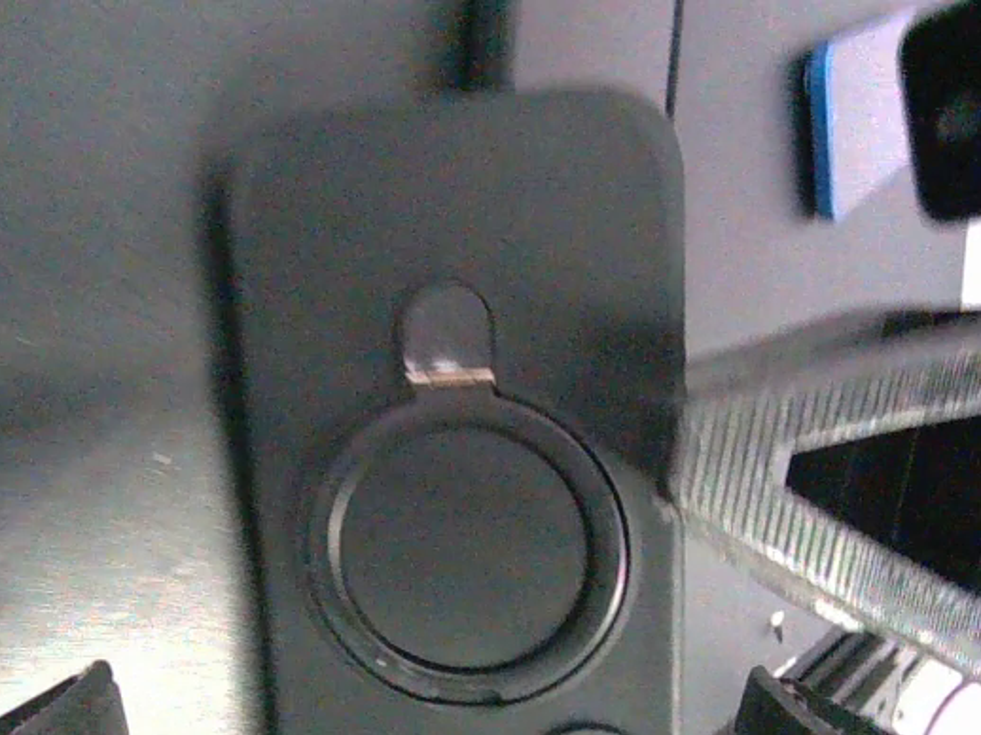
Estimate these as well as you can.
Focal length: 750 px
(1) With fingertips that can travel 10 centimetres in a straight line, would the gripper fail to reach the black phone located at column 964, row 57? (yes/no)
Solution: Yes.
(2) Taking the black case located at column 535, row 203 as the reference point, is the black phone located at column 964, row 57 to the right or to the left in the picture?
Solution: Right.
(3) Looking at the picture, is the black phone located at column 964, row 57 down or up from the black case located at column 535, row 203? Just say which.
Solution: Up.
